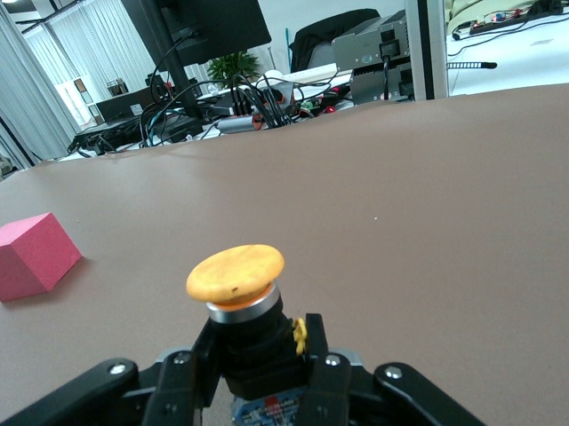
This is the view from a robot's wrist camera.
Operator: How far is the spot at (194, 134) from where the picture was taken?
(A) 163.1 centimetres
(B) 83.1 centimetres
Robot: B
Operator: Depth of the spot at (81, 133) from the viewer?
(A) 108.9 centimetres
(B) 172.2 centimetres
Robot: A
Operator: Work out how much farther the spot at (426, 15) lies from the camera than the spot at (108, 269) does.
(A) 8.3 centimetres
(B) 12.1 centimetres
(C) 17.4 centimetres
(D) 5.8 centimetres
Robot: D
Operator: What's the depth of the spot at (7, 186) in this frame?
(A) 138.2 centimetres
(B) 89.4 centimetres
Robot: B
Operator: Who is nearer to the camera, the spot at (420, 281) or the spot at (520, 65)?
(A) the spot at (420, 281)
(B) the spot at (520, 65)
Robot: A
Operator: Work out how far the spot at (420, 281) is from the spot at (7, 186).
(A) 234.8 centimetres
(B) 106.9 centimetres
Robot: B
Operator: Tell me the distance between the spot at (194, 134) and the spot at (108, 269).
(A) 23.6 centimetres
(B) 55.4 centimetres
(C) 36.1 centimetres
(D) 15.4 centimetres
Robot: B
